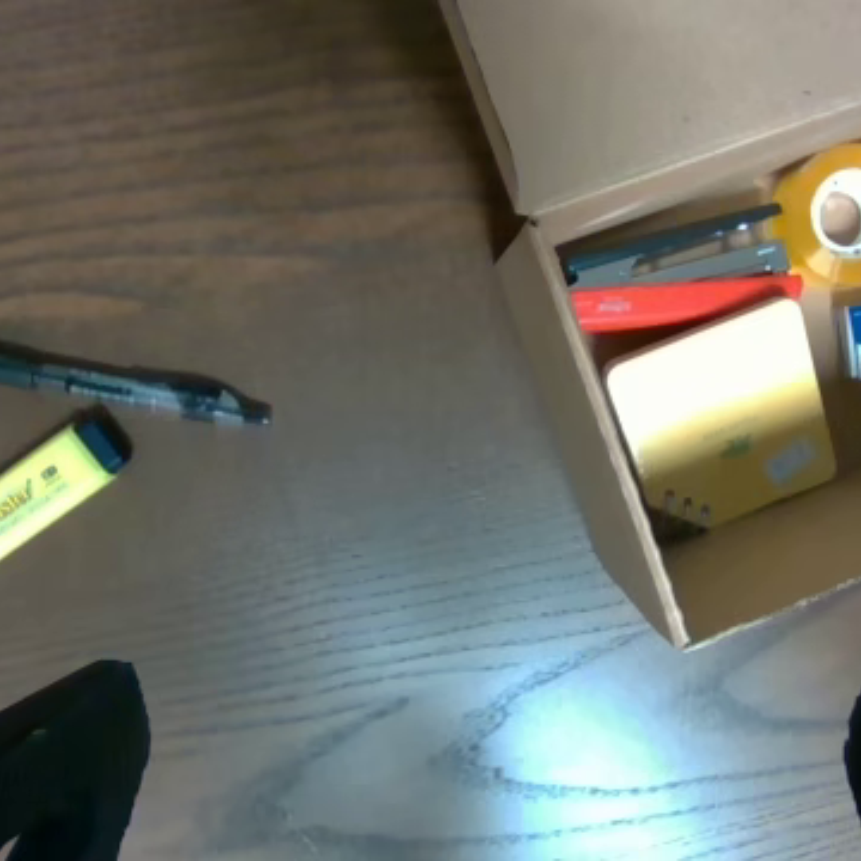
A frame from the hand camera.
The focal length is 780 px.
Which way should the camera pan to push the tape roll out of the frame as quickly as possible: left or right? Format: JSON -> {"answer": "left"}
In photo terms, if a rope tied to the tape roll is pulled rightwards, does the tape roll move toward the centre or away from the centre? Format: JSON -> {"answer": "away from the centre"}
